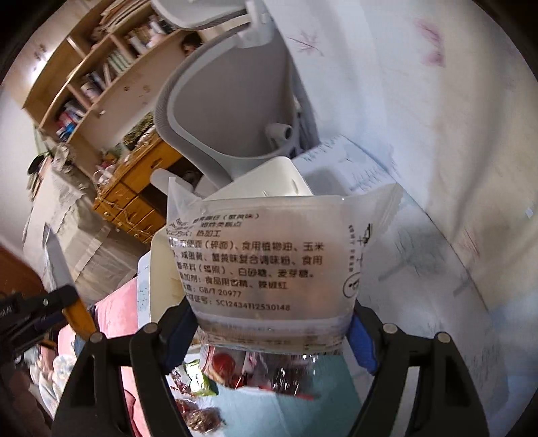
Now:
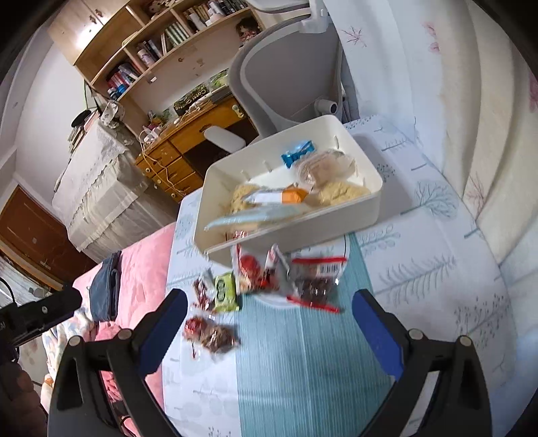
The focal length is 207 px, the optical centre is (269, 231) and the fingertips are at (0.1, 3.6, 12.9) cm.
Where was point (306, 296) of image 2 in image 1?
[279, 387]
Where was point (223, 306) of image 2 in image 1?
[200, 392]
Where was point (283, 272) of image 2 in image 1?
[259, 371]
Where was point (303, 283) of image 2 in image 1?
[273, 373]
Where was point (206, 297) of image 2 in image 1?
[181, 382]
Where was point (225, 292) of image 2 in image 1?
[200, 382]
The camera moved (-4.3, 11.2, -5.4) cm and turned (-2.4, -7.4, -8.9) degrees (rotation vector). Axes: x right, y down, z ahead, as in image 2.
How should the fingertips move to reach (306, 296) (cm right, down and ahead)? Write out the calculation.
Match in image 1: (279, 387)
Lens distortion: too large to triangulate
Depth by eye ≈ 27.9 cm
Right of the camera ≈ 5.2 cm
Down from the camera ≈ 9.2 cm
From the fingertips = (right, down, depth) − fingertips = (5.2, 9.2, 27.9) − (0.1, 3.6, 12.9) = (5.1, 5.6, 15.0) cm
Would closing now pinch that exact spot? no
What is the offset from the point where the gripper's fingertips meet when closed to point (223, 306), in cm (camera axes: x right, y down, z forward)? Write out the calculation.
Match in image 1: (200, 392)
Lens distortion: too large to triangulate
Depth by eye ≈ 33.3 cm
Right of the camera ≈ -7.9 cm
Down from the camera ≈ 12.8 cm
From the fingertips = (right, down, depth) − fingertips = (-7.9, 12.8, 33.3) − (0.1, 3.6, 12.9) = (-8.0, 9.2, 20.4) cm
Would closing now pinch that exact spot? no
